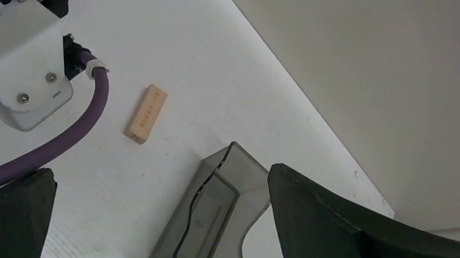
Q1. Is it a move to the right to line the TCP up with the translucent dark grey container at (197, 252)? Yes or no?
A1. Yes

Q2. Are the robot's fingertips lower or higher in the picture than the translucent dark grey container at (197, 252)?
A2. Higher

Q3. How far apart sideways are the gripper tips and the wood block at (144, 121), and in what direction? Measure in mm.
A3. 30 millimetres to the left

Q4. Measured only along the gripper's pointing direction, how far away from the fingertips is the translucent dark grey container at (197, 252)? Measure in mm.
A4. 90 millimetres

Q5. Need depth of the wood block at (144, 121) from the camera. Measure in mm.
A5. 452 millimetres

